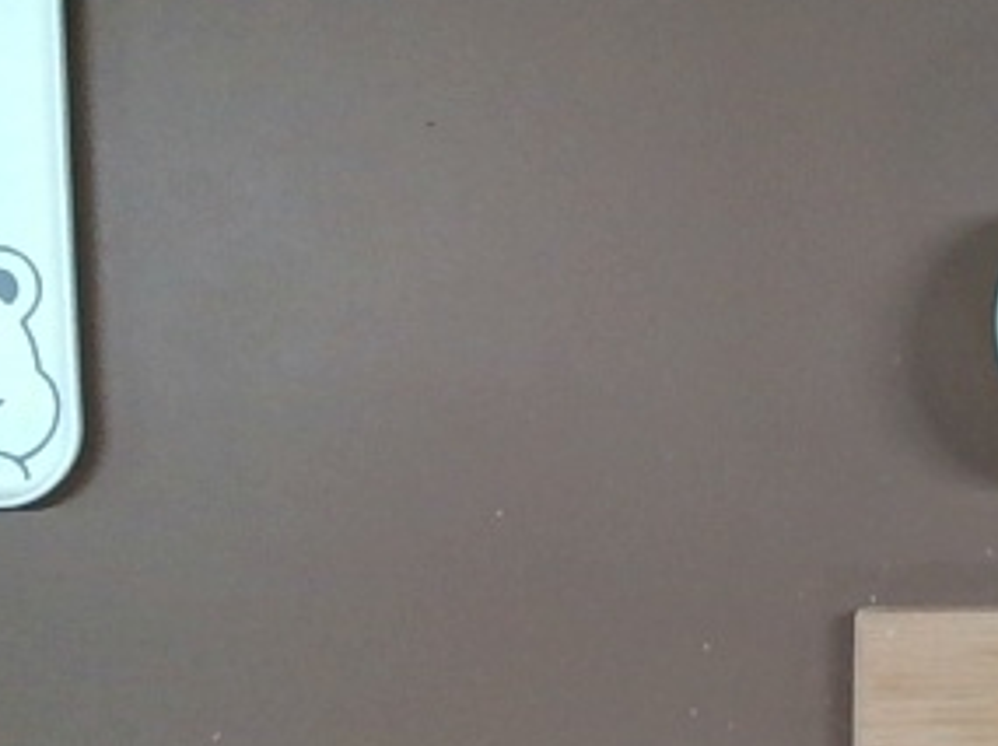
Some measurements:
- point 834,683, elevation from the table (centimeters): 0.0
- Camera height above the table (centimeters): 58.6
